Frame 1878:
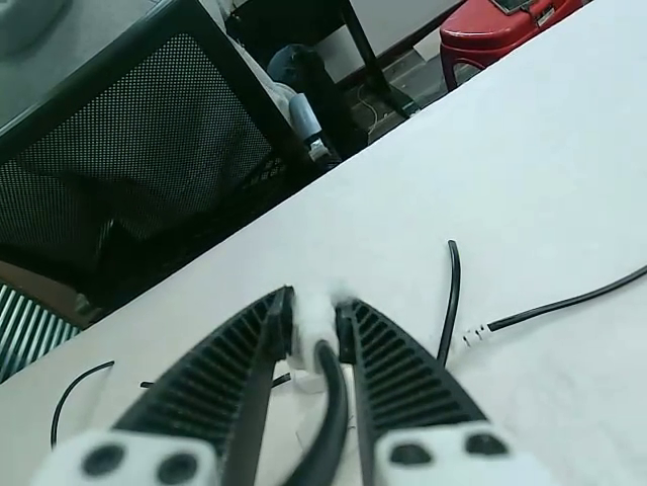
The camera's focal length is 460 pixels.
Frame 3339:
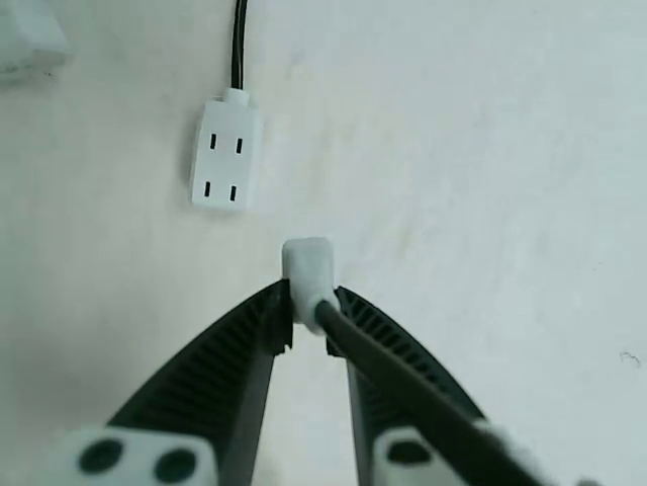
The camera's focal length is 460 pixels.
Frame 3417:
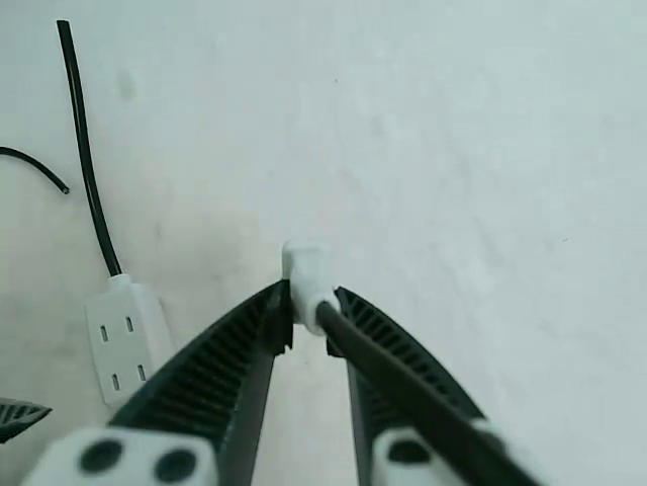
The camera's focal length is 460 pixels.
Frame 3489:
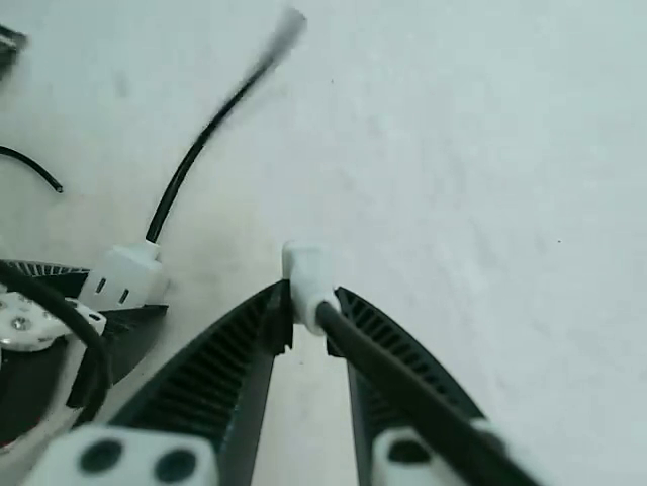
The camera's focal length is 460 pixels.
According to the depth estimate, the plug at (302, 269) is 14 centimeters from the camera.
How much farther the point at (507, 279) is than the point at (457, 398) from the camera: 12 centimeters.
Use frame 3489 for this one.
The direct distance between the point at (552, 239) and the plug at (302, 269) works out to 13 centimeters.
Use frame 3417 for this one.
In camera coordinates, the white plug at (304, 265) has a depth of 14 centimeters.
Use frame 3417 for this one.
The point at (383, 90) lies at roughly 22 centimeters from the camera.
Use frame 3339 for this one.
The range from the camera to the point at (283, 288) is 13 centimeters.
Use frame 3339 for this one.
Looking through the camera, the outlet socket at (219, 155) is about 23 centimeters away.
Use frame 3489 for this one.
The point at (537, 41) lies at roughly 22 centimeters from the camera.
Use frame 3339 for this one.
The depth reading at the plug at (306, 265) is 14 centimeters.
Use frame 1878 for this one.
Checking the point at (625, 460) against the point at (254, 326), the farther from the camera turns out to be the point at (625, 460).
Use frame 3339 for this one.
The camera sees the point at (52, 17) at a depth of 22 centimeters.
